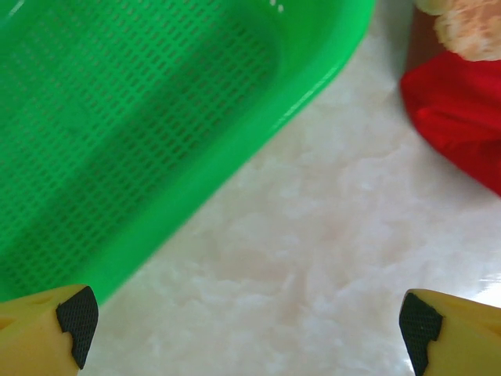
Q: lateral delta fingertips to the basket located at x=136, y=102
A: Approximately 86 millimeters left.
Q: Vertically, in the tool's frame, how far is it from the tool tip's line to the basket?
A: Approximately 29 millimeters up.
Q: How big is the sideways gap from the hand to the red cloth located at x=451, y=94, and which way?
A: Roughly 124 millimeters right for the red cloth.
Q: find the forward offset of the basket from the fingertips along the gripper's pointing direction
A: Estimated 173 millimeters.
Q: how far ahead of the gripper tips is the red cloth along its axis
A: 125 millimeters in the pointing direction.
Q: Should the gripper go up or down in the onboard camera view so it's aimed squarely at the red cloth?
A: I'd say up.
